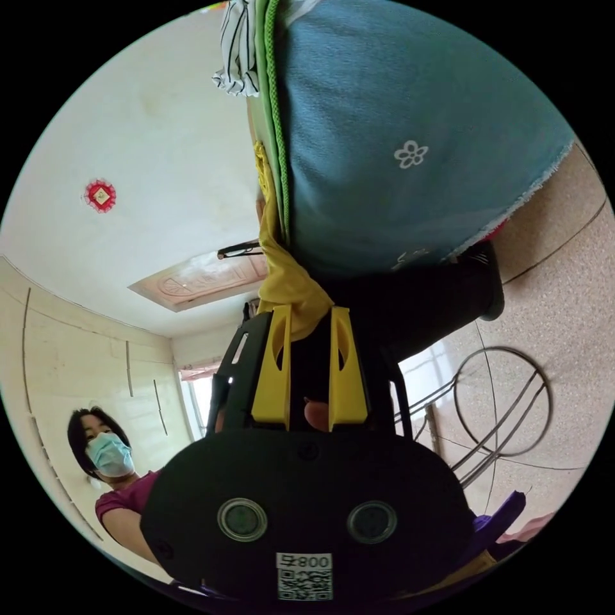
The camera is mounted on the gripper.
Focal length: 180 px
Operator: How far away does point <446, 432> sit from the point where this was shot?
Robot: About 116.4 cm
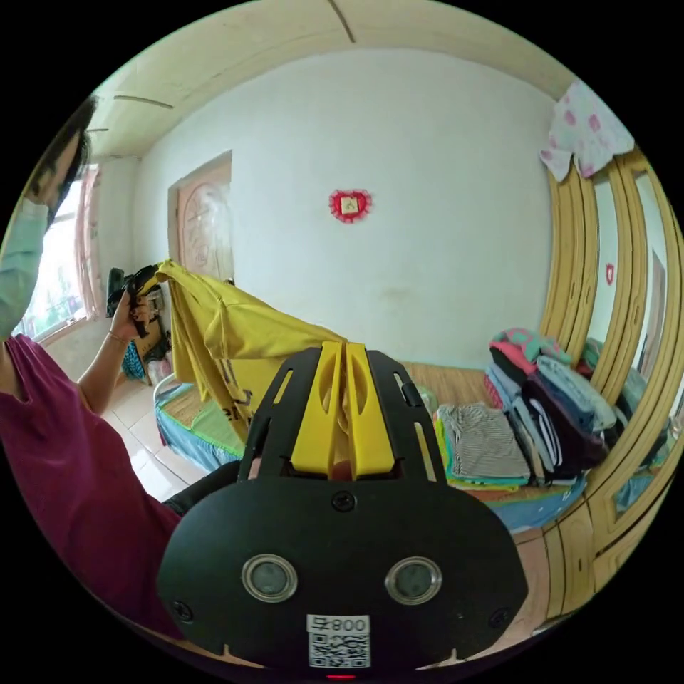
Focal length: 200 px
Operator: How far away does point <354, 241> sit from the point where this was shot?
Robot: About 119.0 cm
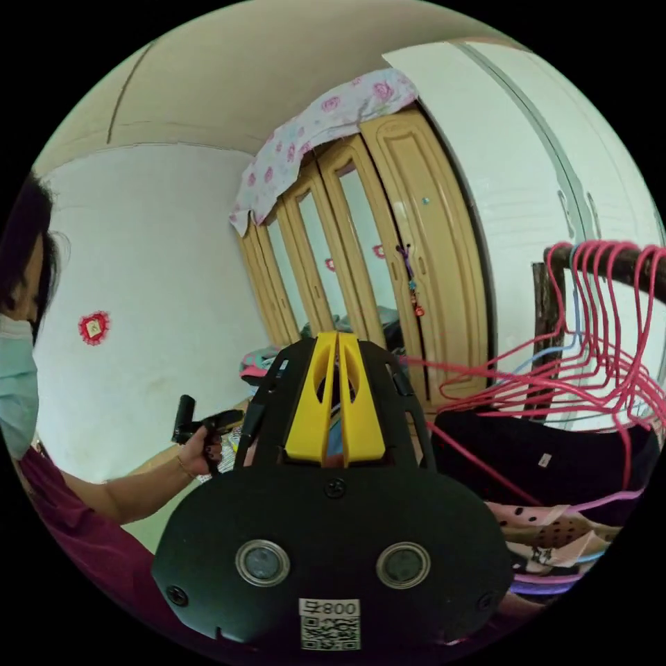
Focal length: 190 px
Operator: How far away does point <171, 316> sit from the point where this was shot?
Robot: About 188.1 cm
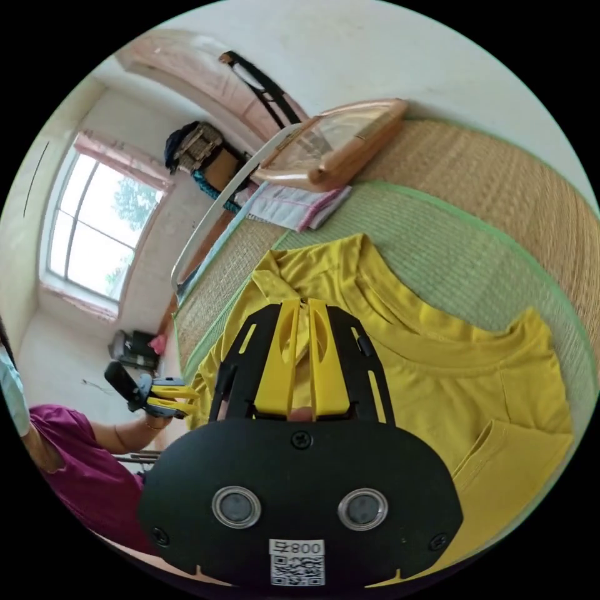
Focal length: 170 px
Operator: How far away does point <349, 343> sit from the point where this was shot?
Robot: About 8.4 cm
